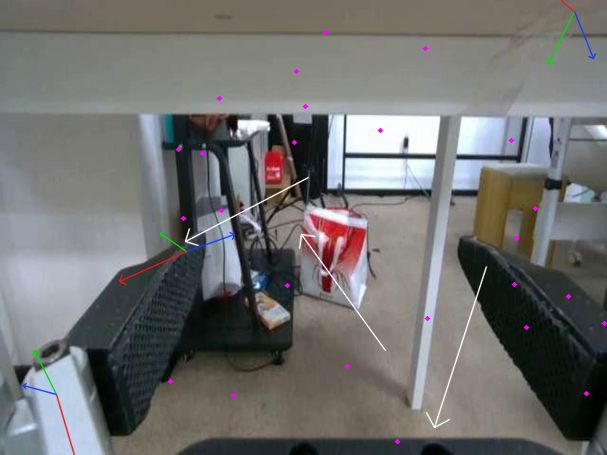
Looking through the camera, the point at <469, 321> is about 1.30 meters away.
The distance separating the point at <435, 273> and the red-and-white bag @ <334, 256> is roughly 0.56 meters.
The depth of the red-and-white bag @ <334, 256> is 1.32 meters.
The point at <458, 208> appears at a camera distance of 2.68 meters.
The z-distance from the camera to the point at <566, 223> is 1.25 meters.
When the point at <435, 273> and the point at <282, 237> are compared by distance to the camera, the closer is the point at <435, 273>.
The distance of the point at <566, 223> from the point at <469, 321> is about 0.49 meters.
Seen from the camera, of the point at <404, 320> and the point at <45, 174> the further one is the point at <404, 320>.
